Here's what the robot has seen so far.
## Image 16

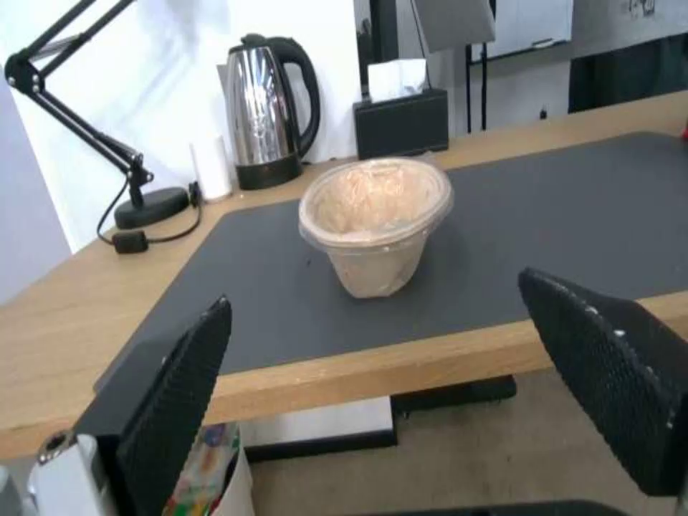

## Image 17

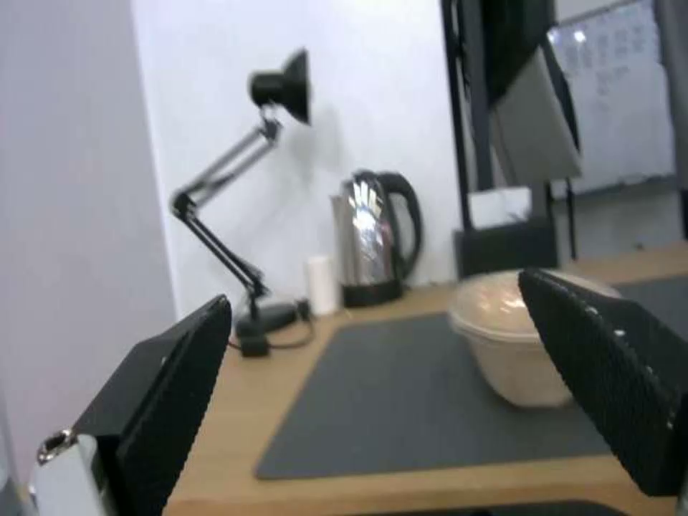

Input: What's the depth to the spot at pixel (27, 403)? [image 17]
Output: 0.748 m
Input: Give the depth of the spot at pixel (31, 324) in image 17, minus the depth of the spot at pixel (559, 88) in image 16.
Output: -2.194 m
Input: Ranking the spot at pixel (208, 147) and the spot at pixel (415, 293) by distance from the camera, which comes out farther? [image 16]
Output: the spot at pixel (208, 147)
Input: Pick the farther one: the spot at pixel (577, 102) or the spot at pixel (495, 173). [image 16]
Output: the spot at pixel (577, 102)
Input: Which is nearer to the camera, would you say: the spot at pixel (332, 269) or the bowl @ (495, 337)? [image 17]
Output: the bowl @ (495, 337)
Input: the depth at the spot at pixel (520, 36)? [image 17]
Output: 0.814 m
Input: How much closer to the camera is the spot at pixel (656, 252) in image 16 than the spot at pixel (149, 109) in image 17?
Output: 0.716 m
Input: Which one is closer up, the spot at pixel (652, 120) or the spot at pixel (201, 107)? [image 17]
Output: the spot at pixel (201, 107)
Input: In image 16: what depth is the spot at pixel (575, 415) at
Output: 1.215 m
